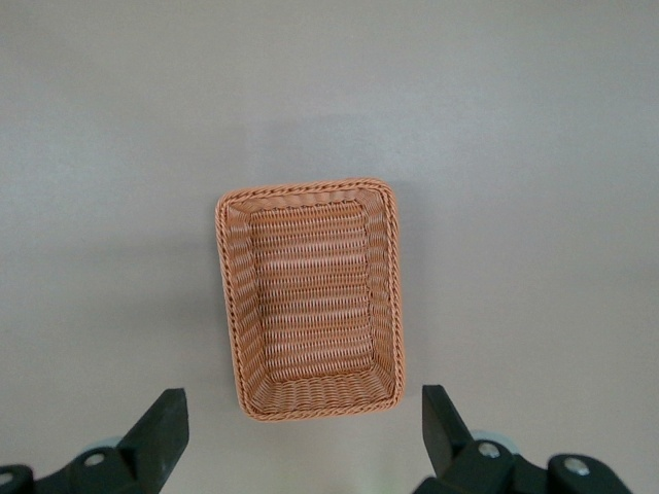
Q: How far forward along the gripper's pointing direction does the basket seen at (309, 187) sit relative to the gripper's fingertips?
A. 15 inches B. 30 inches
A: A
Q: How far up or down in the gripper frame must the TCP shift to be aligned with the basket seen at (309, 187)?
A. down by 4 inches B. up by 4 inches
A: B
